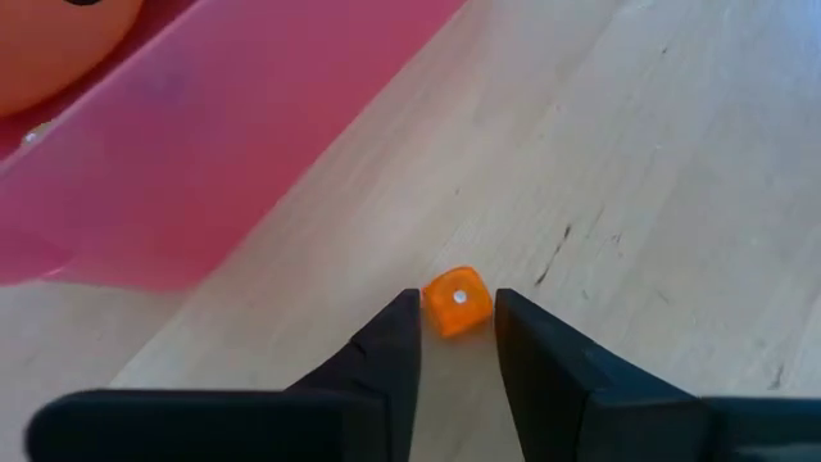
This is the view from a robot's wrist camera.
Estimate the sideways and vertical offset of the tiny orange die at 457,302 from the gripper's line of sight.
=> right 0.001 m / up 0.002 m
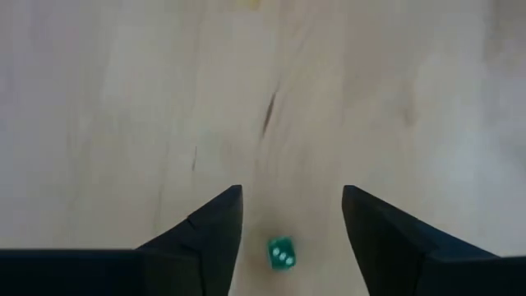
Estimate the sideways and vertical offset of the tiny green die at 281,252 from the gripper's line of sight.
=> left 0.001 m / down 0.056 m
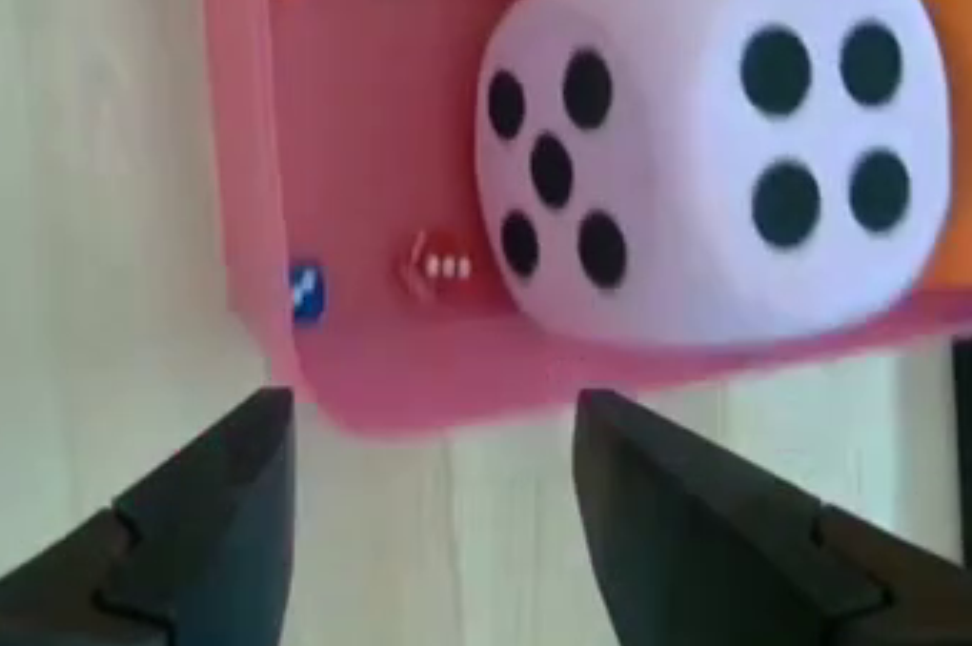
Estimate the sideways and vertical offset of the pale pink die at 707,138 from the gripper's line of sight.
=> right 0.056 m / up 0.018 m
